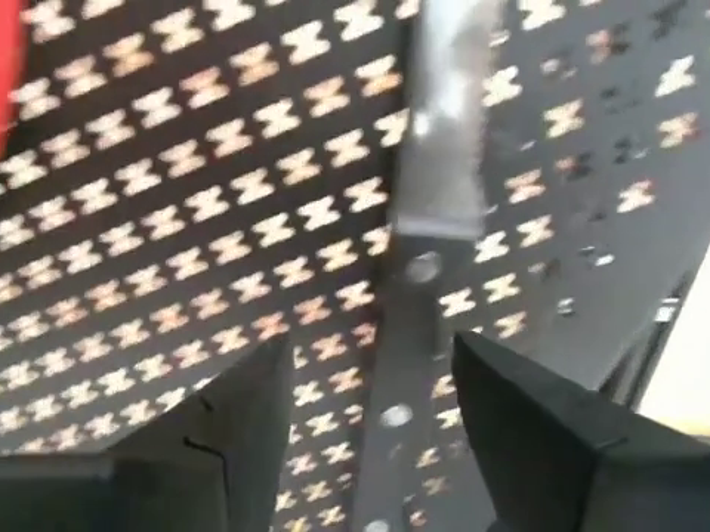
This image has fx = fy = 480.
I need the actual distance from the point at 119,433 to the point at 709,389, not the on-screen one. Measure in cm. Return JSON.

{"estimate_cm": 30.3}

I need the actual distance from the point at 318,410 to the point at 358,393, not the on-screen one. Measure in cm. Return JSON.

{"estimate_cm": 1.1}

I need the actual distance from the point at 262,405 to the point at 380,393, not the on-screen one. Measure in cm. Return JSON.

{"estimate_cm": 5.4}

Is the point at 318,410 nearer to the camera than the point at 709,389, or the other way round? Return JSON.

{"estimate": "point at 318,410"}

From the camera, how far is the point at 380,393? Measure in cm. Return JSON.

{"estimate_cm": 12.2}

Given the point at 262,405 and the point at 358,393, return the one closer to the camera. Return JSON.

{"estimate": "point at 262,405"}

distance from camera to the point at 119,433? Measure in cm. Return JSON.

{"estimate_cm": 12.2}

